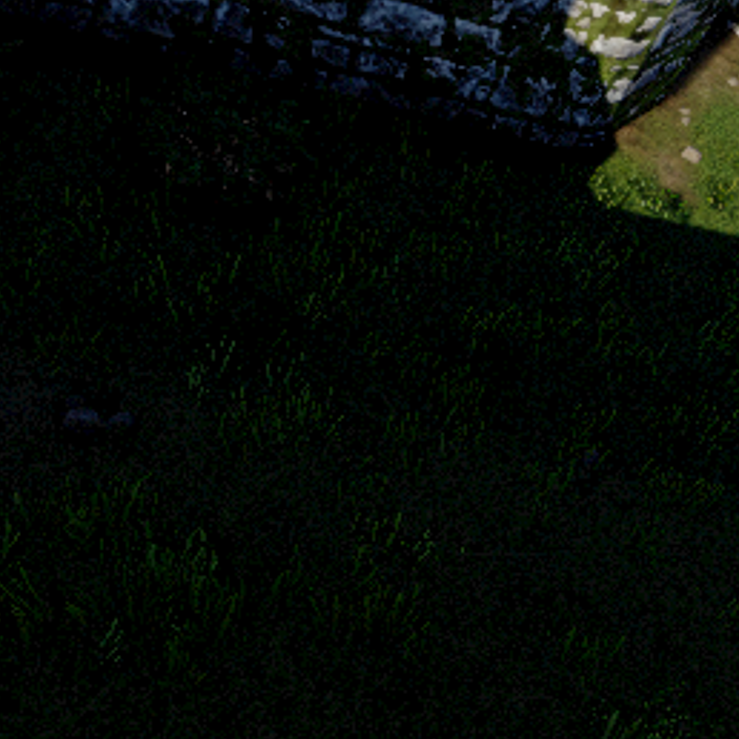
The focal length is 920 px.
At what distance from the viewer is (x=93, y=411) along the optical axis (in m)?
8.97

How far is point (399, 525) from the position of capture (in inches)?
346

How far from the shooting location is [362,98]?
43.8 ft

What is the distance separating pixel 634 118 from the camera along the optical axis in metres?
14.9
